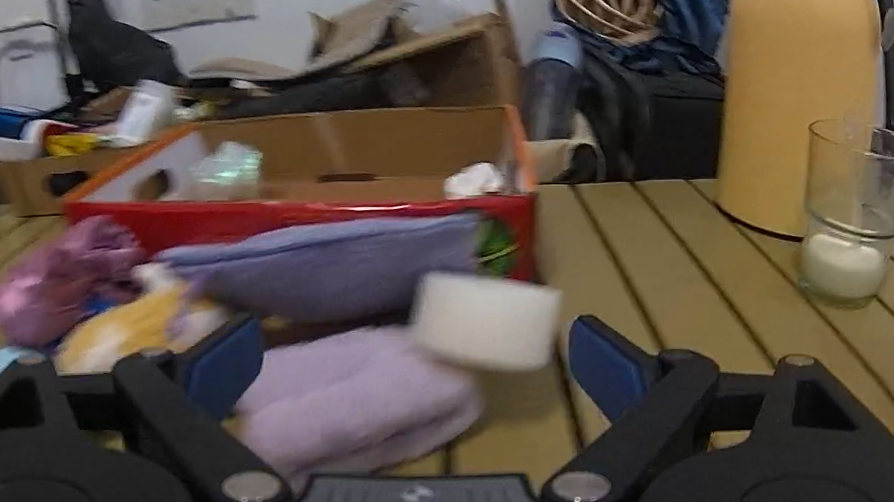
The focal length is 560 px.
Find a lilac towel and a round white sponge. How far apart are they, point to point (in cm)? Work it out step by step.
Lilac towel: pixel (357, 393), depth ≈ 20.7 cm
Round white sponge: pixel (485, 322), depth ≈ 20.7 cm
Difference across the image ≈ 5.7 cm
Depth difference = 20.7 - 20.7 = 0.0 cm
Straight-line distance = √(difference across the image² + depth difference²) = √(5.7² + 0.0²) = 5.7 cm
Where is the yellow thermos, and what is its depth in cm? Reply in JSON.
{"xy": [802, 77], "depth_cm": 33.6}
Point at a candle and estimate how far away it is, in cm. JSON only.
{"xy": [855, 220], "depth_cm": 27.0}
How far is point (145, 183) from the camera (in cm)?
45.3
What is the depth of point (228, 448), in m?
0.06
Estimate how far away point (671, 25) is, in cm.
81.3
